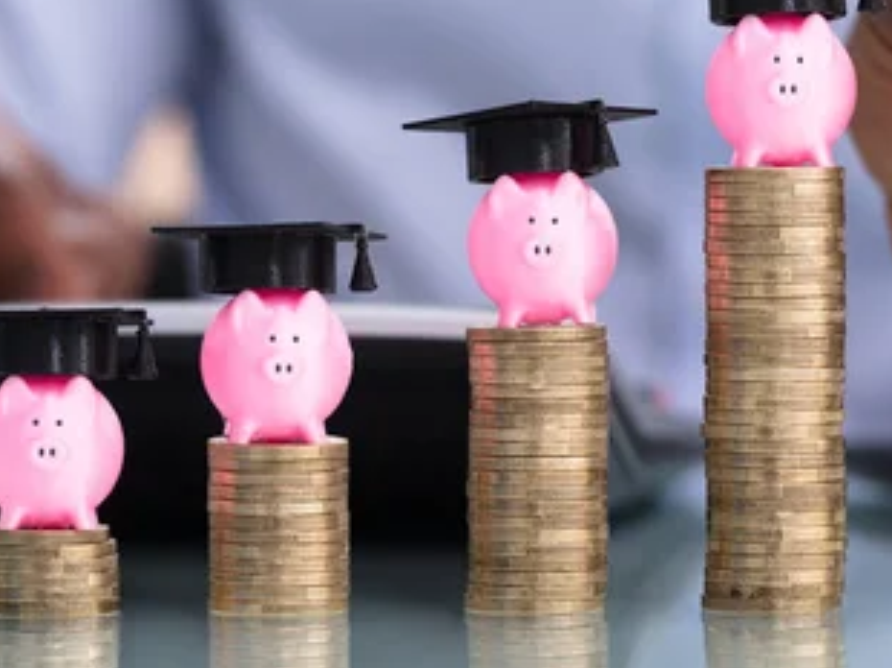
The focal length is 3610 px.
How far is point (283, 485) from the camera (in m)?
0.59
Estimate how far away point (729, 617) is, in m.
0.59
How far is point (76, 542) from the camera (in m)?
0.59
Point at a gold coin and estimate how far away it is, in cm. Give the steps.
Pixel: (763, 433)
Edge pixels: (700, 433), (841, 433)
Apparent size = 841 - 700 = 141 px
Actual size ≈ 2.3 cm
Depth = focal length × actual size / apparent size = 3610 × 2.3 / 141 = 58.9 cm
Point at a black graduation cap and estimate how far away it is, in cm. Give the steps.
Pixel: (536, 139)
Edge pixels: (407, 128), (654, 113)
Apparent size = √((654 - 407)² + (128 - 113)²) = 247 px
Actual size ≈ 4.1 cm
Depth = focal length × actual size / apparent size = 3610 × 4.1 / 247 = 59.9 cm
